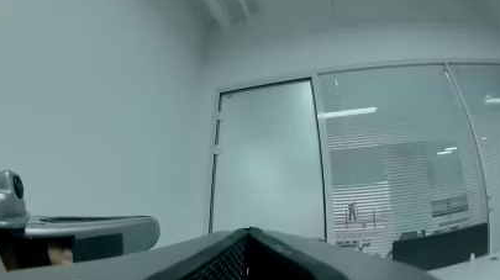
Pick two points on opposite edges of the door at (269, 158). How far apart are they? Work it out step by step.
Physical span ≈ 87.6 cm
Endpoints: (214, 158), (321, 158)
Span in pixels = 321 - 214 = 107 px
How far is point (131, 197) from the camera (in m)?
1.046
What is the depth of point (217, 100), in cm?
178.0
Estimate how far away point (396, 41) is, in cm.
132.7
